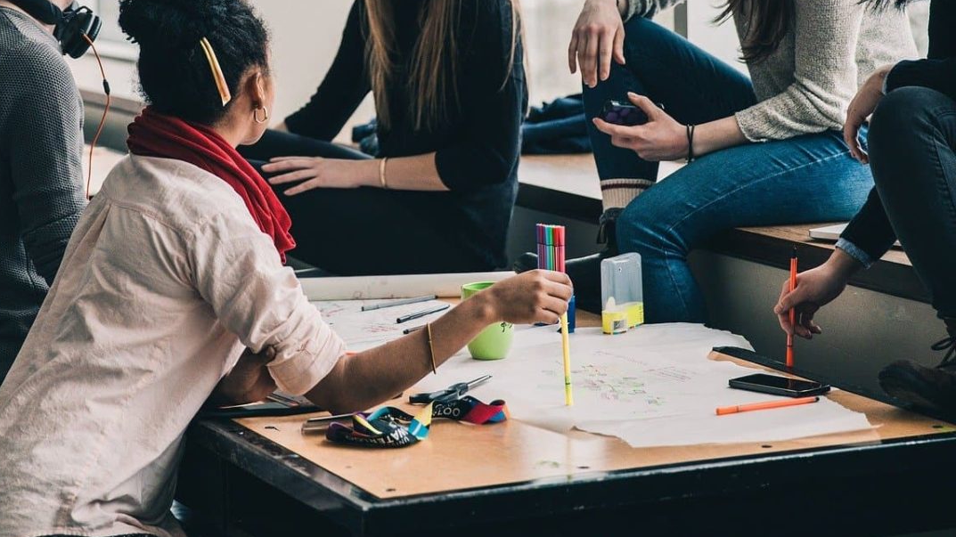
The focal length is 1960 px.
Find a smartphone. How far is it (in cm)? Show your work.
Position in the image: (779, 386)
Edges: (730, 380), (829, 390)
Size in the image = √((829 − 730)² + (390 − 380)²) = 100 px
True size ≈ 12.7 cm
Depth = focal length × true size ÷ size in the image = 1960 × 12.7 ÷ 100 = 248.9 cm
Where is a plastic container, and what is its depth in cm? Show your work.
Position in the image: (621, 293)
Edges: (620, 333), (624, 253)
Size in the image = √((624 − 620)² + (333 − 253)²) = 80 px
True size ≈ 11.8 cm
Depth = focal length × true size ÷ size in the image = 1960 × 11.8 ÷ 80 = 289.1 cm
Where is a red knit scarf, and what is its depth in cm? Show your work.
Position in the image: (216, 163)
Edges: (142, 114), (293, 240)
Size in the image = √((293 − 142)² + (240 − 114)²) = 197 px
True size ≈ 24.7 cm
Depth = focal length × true size ÷ size in the image = 1960 × 24.7 ÷ 197 = 245.7 cm
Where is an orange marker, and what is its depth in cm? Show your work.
Position in the image: (791, 311)
Edges: (788, 369), (795, 247)
Size in the image = √((795 − 788)² + (369 − 247)²) = 122 px
True size ≈ 16.6 cm
Depth = focal length × true size ÷ size in the image = 1960 × 16.6 ÷ 122 = 266.7 cm
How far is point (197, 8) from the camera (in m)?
2.43
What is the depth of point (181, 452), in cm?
246.5
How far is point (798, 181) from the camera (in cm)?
313.7
